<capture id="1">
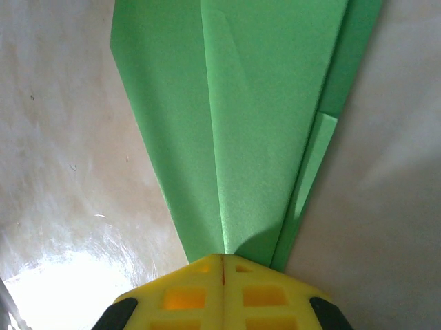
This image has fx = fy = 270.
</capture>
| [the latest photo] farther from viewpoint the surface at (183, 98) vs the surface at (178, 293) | The surface at (183, 98) |
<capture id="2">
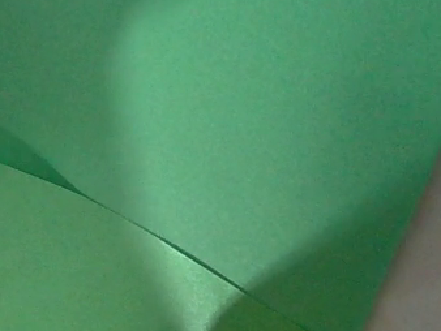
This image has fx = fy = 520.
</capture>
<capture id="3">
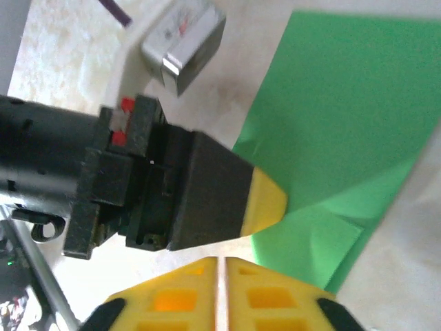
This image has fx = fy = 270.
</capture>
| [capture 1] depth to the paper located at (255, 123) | 7.7 cm |
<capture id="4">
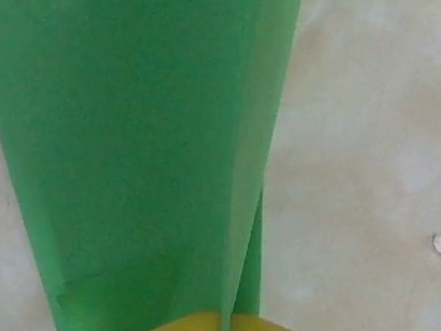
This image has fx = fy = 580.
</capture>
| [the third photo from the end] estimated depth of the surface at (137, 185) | 8.9 cm |
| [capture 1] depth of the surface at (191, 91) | 9.0 cm |
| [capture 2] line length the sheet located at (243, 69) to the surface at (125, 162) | 2.6 cm |
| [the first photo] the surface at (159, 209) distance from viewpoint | 11.1 cm |
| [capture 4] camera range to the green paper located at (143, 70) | 11.8 cm |
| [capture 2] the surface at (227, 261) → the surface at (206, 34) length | 3.6 cm |
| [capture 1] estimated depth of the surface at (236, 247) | 8.9 cm |
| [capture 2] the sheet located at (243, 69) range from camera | 8.0 cm |
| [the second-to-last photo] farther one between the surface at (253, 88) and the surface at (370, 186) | The surface at (253, 88) |
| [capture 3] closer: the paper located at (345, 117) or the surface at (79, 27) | The paper located at (345, 117) |
